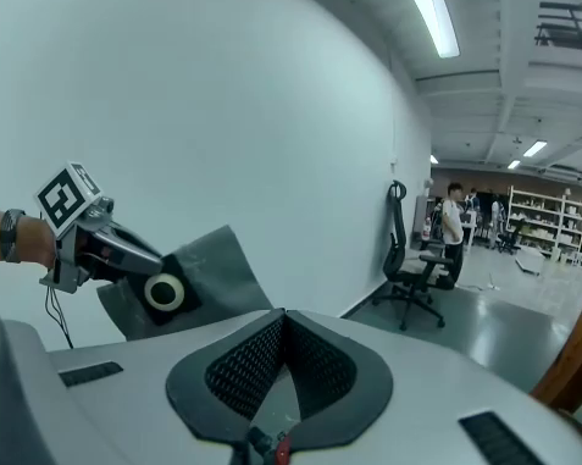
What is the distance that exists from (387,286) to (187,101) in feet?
7.484

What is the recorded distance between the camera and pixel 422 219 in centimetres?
221.6

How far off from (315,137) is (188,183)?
24.27 inches

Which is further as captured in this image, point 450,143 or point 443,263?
point 450,143

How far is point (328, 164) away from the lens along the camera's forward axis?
3.017 feet

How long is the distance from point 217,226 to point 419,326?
1.740 m

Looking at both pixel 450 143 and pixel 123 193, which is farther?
pixel 450 143

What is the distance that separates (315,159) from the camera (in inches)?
33.60

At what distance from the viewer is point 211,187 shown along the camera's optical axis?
1.888ft

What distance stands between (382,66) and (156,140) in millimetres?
1763

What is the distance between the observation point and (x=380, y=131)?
1.223 metres

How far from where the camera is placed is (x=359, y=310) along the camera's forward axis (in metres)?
1.587

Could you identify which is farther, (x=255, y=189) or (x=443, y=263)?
(x=443, y=263)

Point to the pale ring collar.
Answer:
(165, 292)

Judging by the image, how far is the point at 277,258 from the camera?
2.768ft

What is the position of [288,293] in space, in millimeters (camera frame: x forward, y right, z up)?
(948, -12, -321)

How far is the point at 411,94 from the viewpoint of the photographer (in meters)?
1.630

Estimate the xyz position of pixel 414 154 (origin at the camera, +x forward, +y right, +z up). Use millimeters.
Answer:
(1877, 1499, 921)
